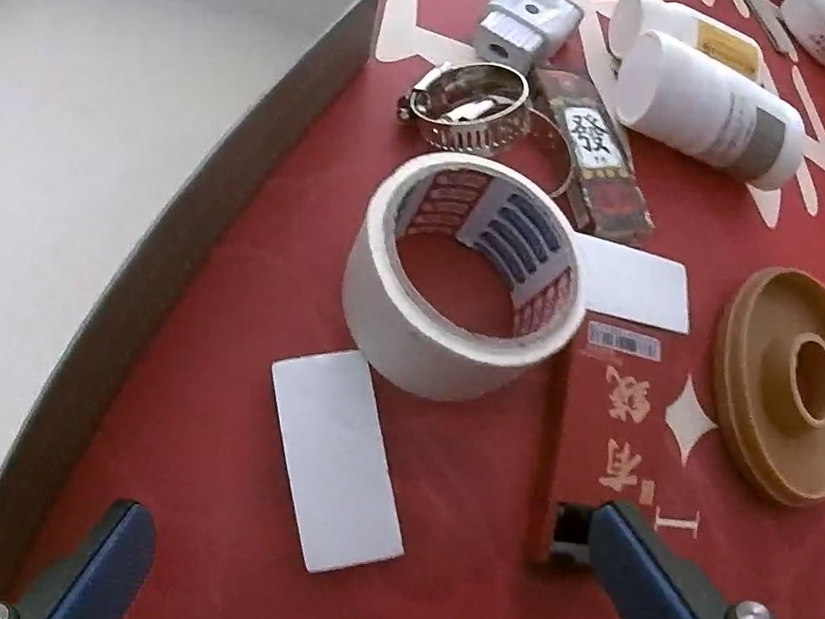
(1) I'm about to grab the white card. How wide is it?
Solution: ~2.5 centimeters
(2) I need the length of the white card.
Solution: ~5.4 centimeters
(3) For this image, determine the depth of the tan spool.
Solution: ~13.1 centimeters
(4) Say the depth of the white card.
Solution: ~12.7 centimeters
(5) How far back from the lens is the thin red box?
Solution: ~13.4 centimeters
